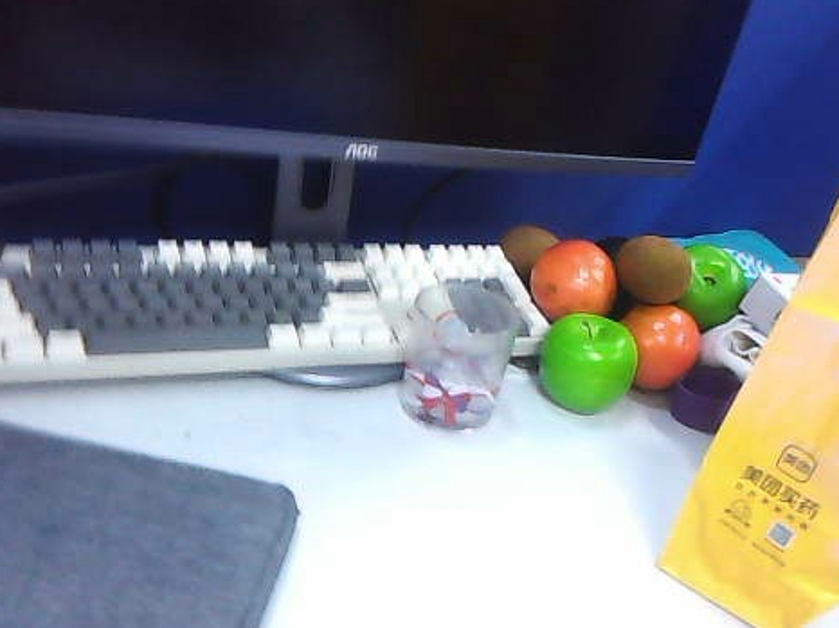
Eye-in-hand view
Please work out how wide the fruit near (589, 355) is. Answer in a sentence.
Edge to edge, the fruit near (589, 355) spans 7.9 cm.
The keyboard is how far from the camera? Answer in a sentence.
The keyboard is at a depth of 57.5 cm.
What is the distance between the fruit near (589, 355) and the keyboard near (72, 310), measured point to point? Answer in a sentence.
Going straight from the fruit near (589, 355) to the keyboard near (72, 310) covers 37.9 cm.
